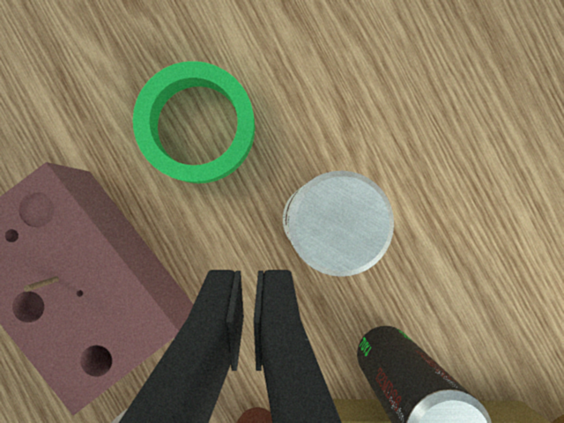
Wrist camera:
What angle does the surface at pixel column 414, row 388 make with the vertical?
0 degrees

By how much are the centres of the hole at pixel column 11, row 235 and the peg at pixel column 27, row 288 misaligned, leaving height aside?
1.8 inches

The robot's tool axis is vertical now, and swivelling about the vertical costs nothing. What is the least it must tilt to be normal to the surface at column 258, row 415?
82 degrees

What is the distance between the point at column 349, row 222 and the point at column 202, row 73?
7.6 inches

